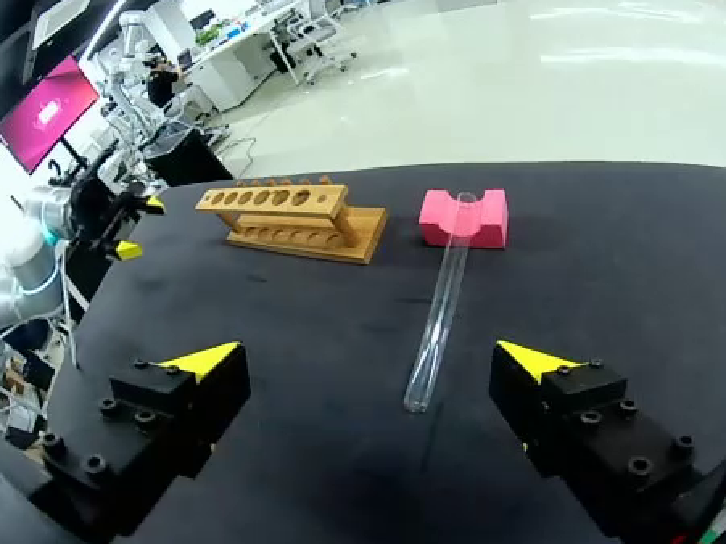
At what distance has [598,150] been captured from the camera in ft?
4.14

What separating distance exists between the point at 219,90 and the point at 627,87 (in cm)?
381.9

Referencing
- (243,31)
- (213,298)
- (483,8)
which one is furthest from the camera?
(243,31)

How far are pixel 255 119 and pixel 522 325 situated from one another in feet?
10.63

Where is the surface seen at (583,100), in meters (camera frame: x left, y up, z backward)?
(-1.245, 0.929, -1.438)

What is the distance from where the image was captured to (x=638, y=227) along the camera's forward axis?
0.24 meters

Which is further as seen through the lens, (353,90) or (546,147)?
(353,90)

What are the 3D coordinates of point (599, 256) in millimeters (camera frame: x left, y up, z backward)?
(-212, 7, -253)

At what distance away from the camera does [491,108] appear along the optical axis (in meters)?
1.69

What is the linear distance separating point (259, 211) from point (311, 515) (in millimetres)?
305

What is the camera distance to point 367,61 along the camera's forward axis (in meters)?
2.69

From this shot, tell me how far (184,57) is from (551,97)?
157.95 inches

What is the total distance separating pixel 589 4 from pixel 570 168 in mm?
3507

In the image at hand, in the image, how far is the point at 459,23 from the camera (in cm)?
253.4

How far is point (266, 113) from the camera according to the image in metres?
2.86

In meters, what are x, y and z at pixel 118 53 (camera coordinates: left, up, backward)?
(2.107, 1.715, -1.846)

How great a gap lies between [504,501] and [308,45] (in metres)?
3.27

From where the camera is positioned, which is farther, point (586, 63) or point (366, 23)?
point (366, 23)

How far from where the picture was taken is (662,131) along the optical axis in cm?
111.9

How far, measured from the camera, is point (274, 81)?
3.43 metres

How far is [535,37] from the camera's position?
1938 millimetres

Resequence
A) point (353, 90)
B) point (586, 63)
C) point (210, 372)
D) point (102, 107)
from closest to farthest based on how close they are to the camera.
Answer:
point (210, 372) → point (586, 63) → point (353, 90) → point (102, 107)
